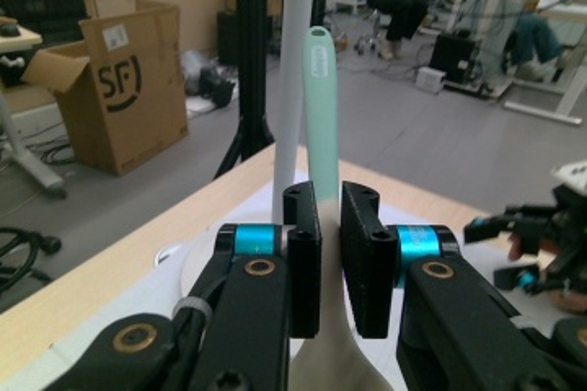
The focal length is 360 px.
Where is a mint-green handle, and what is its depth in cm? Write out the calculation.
Position in the image: (318, 46)
Edge pixels: (306, 114), (337, 113)
Apparent size = √((337 − 306)² + (114 − 113)²) = 31 px
Real size ≈ 1.1 cm
Depth = focal length × real size / apparent size = 360 × 1.1 / 31 = 12.8 cm
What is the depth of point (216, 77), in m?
2.320
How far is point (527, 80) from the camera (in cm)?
349.1
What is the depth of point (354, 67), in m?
3.454
